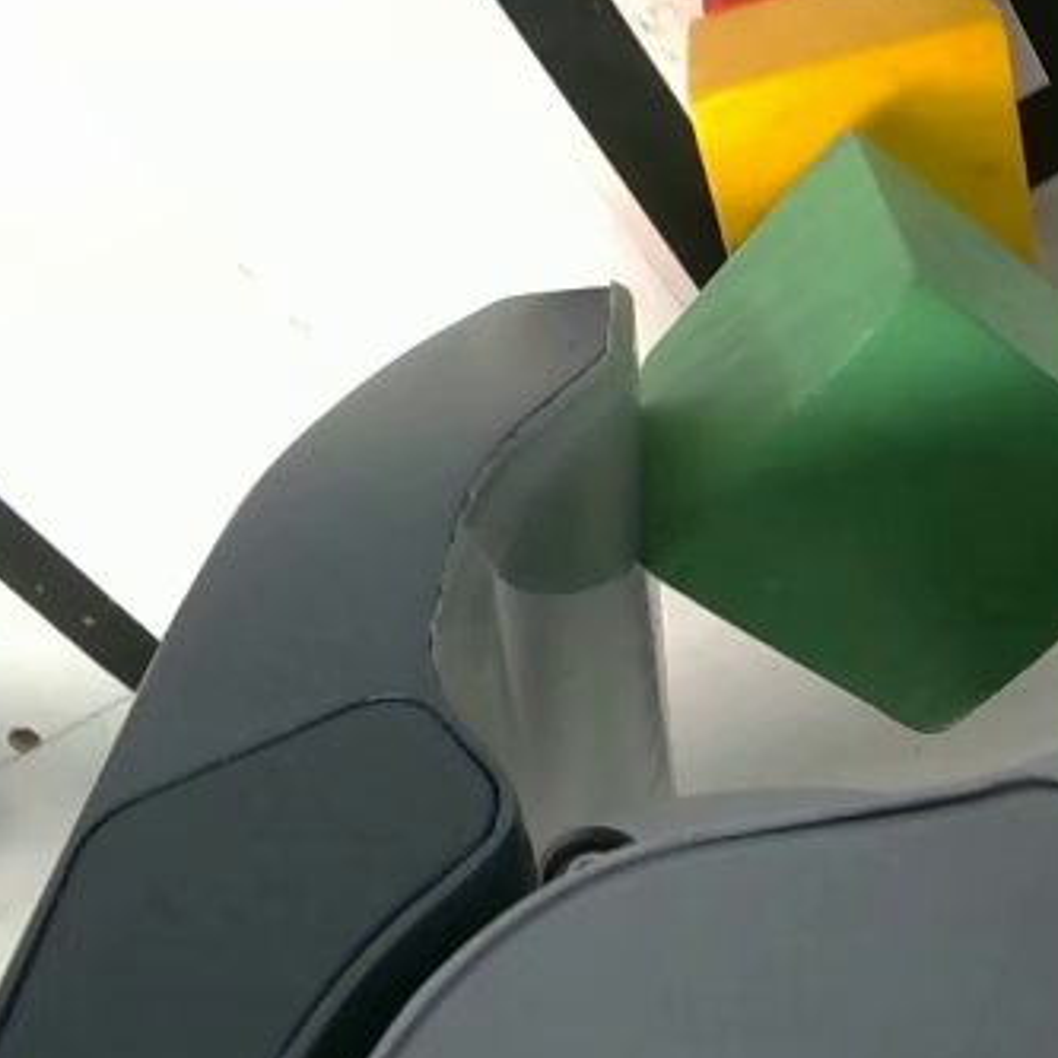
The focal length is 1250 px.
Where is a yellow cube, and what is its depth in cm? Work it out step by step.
Location: (894, 52)
Opposite edges: (700, 145), (1015, 102)
Size in the image = sqrt((1015 - 700)^2 + (145 - 102)^2) = 318 px
Physical size ≈ 4.0 cm
Depth = focal length * physical size / size in the image = 1250 * 4.0 / 318 = 15.7 cm
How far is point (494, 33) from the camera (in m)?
0.233
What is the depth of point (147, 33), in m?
0.236
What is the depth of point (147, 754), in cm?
7.3
